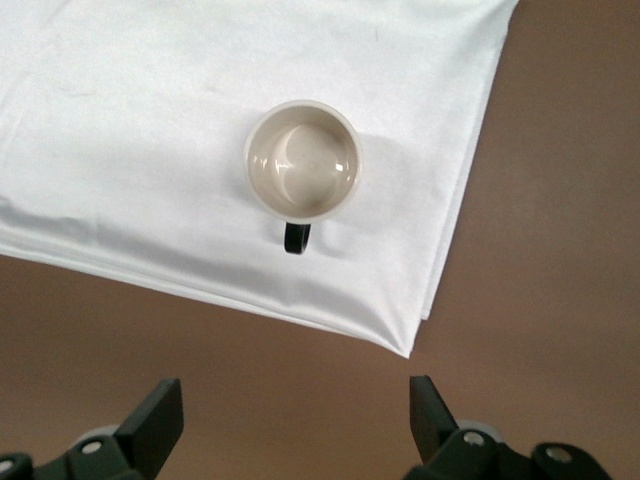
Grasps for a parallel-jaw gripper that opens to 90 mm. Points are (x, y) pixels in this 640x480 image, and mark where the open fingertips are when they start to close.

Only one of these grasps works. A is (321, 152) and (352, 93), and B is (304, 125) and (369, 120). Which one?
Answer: A

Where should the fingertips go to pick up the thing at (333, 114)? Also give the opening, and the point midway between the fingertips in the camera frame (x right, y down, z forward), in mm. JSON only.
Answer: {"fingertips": [[284, 261], [301, 202]], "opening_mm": 55, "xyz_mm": [-26, -8, 341]}

